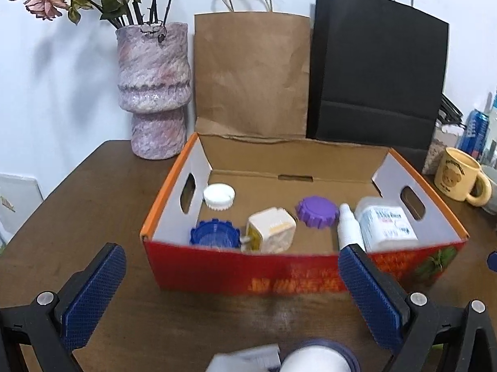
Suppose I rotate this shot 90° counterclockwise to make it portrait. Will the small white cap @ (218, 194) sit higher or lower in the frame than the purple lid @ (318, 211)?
Lower
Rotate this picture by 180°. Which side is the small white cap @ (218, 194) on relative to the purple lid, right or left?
Right
